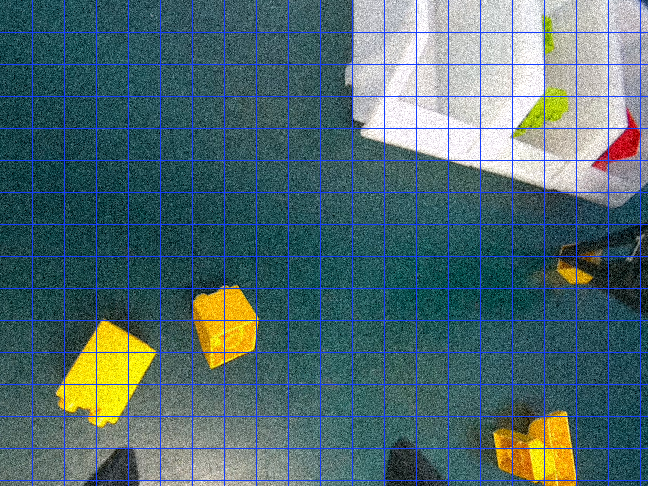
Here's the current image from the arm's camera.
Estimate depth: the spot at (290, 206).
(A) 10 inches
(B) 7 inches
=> (A)
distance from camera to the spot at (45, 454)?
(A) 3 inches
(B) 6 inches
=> (B)
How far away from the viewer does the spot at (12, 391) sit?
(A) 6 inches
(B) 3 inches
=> (A)
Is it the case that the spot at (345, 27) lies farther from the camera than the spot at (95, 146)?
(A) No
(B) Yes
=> (B)
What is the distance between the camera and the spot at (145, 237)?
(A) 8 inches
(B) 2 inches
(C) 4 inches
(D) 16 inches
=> (A)
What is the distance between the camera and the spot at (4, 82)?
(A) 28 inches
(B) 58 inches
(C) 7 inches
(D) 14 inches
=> (C)
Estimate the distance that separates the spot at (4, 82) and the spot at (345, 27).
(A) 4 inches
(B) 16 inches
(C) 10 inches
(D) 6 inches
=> (C)
